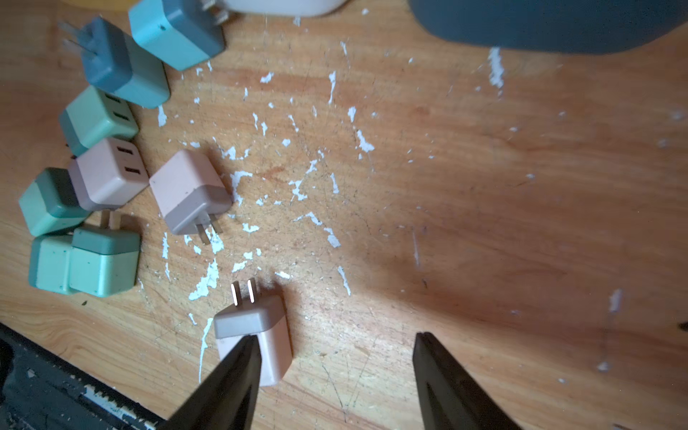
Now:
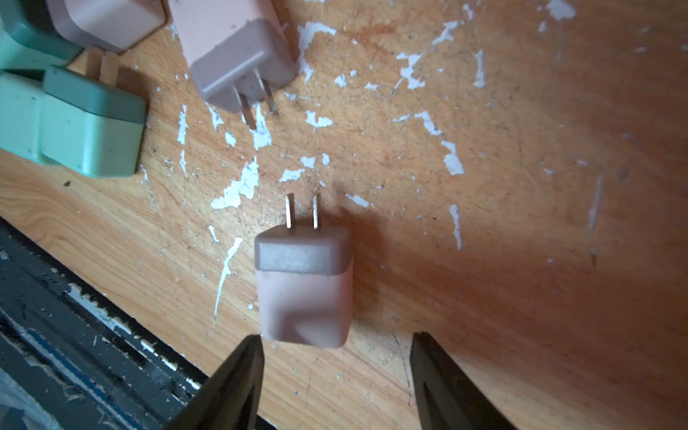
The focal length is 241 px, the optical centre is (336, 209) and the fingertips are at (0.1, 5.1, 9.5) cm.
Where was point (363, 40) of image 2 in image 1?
[268, 177]
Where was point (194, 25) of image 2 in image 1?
[164, 195]
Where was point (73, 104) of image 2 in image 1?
[92, 250]
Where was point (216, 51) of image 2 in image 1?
[178, 207]
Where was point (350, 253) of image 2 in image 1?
[279, 313]
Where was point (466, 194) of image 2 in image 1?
[344, 258]
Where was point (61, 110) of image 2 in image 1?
[83, 256]
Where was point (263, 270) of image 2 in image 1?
[220, 338]
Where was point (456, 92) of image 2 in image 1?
[325, 198]
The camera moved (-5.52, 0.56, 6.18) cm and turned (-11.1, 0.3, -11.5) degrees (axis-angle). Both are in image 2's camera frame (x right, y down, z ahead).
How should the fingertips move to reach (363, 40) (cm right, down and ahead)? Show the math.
Same point in image 1: (268, 177)
Lens distortion: small
Corrected for the turn = (268, 177) rotated by (11.1, -0.3, 11.5) degrees = (276, 114)
Parallax in x = 276 - 363 = -87 px
Pixels from centre = 276 - 336 = -60 px
Depth = (focal length × move right - pixels from centre × move ahead) / parallax = (241 × (-5.52) - (-60) × 6.18) / (-87) = (-1330.32 - (-370.8)) / (-87) = -959.52 / (-87) = 11.0 cm
Right of the camera ≈ 1.2 cm
Down from the camera ≈ -7.2 cm
From the fingertips = (right, down, depth) - fingertips = (1.2, -7.2, 11.0) - (0.1, 5.1, 9.5) = (1.1, -12.3, 1.5) cm
Would closing now pinch that exact spot? no
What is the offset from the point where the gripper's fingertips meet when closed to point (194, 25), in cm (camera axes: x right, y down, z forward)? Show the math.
Same point in image 1: (164, 195)
Lens distortion: small, but non-square pixels can throw off triangulation
Depth ≈ 10.1 cm
Right of the camera ≈ -6.0 cm
Down from the camera ≈ -7.2 cm
From the fingertips = (right, down, depth) - fingertips = (-6.0, -7.2, 10.1) - (0.1, 5.1, 9.5) = (-6.1, -12.3, 0.6) cm
Would closing now pinch that exact spot? no
